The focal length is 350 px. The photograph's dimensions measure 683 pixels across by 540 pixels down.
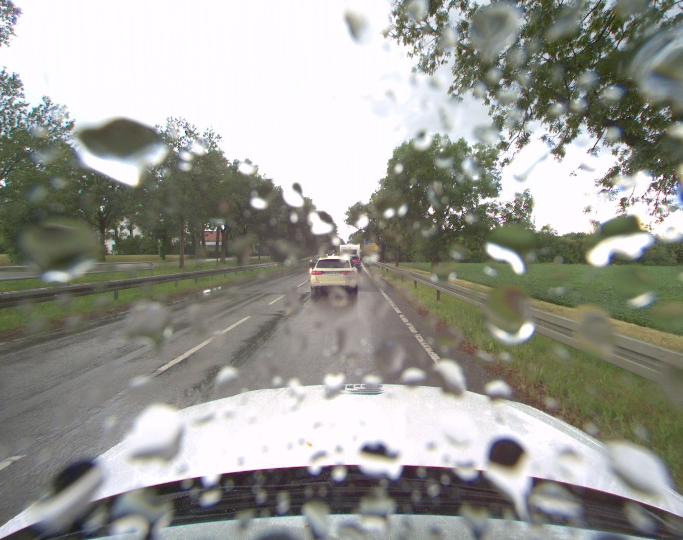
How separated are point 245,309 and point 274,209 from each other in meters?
35.4

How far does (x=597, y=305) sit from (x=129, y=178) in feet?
117

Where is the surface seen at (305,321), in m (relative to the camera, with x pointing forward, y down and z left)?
(8.00, 1.13, 0.81)

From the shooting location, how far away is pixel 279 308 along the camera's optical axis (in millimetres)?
10043

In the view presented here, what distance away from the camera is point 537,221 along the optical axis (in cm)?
2143

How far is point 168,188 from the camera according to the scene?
2859 centimetres

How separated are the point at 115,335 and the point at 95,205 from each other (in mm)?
32375

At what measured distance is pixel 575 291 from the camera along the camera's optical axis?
2457cm

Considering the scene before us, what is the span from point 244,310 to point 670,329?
15057 millimetres

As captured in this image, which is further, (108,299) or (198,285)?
(198,285)

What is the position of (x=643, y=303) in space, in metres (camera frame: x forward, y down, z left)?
(18.51, 1.74, -16.12)

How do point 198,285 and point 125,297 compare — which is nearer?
point 125,297

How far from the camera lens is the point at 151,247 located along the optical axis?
248 feet

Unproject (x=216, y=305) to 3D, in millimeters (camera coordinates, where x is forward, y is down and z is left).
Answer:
(10972, 1055, 3847)

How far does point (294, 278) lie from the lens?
890 inches

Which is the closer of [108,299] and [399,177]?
[108,299]

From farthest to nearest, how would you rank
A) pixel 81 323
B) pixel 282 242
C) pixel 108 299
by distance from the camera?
pixel 282 242 → pixel 108 299 → pixel 81 323

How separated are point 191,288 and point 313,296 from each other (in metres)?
5.90

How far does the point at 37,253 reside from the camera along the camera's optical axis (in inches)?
1160

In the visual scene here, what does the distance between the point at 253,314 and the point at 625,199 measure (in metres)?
10.1

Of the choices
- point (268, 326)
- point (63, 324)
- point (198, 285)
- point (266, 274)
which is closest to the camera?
point (268, 326)

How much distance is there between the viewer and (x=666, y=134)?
17.4ft

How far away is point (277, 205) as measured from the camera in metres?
51.1
